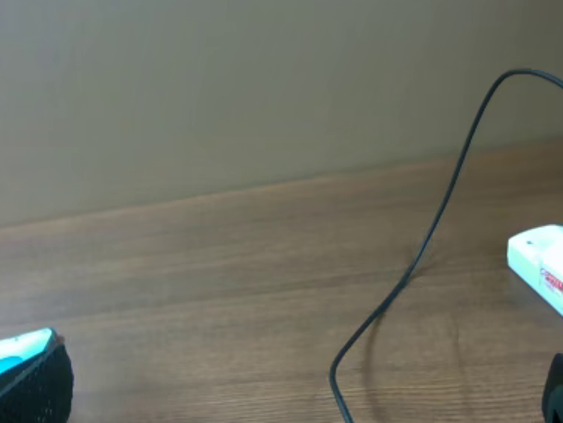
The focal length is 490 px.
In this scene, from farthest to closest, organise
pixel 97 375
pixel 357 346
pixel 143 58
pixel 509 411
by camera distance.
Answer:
pixel 143 58
pixel 97 375
pixel 357 346
pixel 509 411

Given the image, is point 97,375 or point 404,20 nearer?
point 97,375

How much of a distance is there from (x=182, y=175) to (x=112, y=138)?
0.098 m

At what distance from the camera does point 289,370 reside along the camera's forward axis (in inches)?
13.55

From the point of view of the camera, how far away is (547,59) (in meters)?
0.541

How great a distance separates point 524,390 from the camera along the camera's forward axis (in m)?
0.285

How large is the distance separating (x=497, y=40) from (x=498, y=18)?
23 millimetres

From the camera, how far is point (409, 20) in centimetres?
53.7

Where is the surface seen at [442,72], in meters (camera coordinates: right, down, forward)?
(0.189, -0.163, 0.558)

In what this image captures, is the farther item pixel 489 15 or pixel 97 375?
pixel 489 15

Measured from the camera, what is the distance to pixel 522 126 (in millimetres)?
577

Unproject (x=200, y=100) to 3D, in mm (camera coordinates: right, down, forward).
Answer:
(-98, -135, 601)

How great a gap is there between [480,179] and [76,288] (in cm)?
43.8

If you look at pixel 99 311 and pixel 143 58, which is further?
pixel 143 58

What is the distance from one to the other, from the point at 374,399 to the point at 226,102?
15.93 inches

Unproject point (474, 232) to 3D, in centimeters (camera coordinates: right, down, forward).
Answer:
(17.5, 1.9, 43.6)

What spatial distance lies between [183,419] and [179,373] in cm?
4.3

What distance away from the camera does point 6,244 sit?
64.7 centimetres

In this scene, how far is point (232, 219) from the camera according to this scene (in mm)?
569

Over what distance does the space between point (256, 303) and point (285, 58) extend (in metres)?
0.297

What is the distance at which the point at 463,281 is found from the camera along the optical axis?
1.257ft

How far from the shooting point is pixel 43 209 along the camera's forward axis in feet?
2.271

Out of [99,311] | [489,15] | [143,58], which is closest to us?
[99,311]
